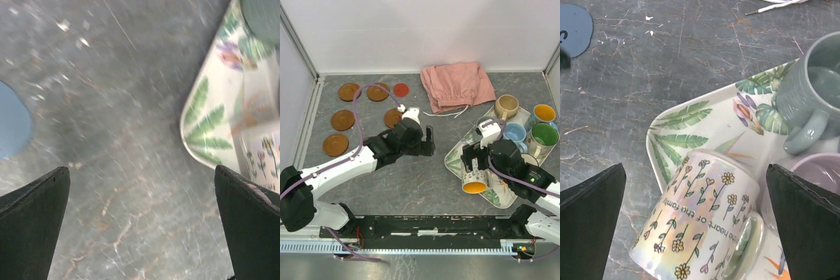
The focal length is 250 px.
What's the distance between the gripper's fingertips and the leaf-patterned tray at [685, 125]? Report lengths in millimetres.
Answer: 183
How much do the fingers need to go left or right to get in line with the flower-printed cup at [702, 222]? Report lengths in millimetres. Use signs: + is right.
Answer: +6
